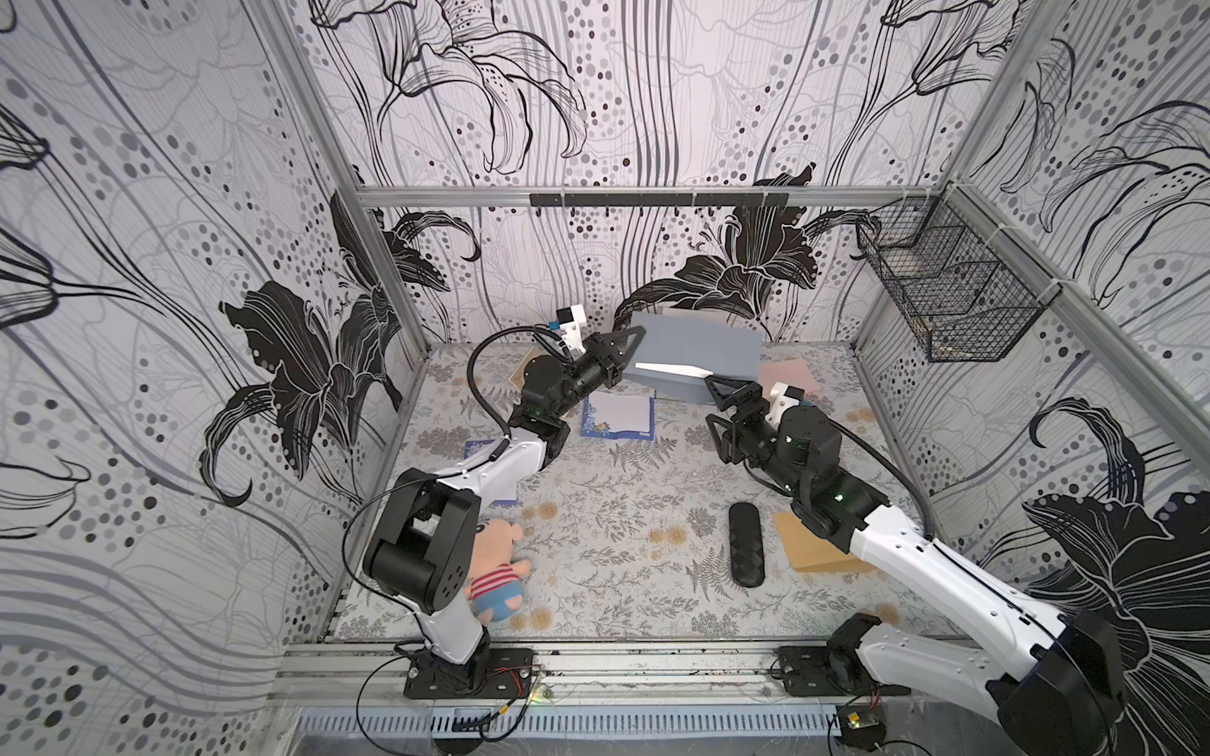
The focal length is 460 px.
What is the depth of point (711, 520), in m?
0.926
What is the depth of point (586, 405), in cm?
109.1
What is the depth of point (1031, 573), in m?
0.759
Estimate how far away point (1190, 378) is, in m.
0.551
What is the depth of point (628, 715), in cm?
71.5
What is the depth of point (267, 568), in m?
0.738
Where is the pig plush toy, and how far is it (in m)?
(493, 589), 0.781 m
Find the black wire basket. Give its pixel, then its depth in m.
(951, 272), 0.912 m
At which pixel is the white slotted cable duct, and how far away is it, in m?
(307, 717), 0.721 m
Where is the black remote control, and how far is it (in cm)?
(744, 516), 90.7 cm
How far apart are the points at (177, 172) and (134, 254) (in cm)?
12.5
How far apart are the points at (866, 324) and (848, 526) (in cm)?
84.4
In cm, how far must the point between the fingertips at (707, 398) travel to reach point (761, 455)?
14.6
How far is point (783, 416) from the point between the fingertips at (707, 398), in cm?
18.6
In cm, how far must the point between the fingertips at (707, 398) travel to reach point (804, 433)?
21.6
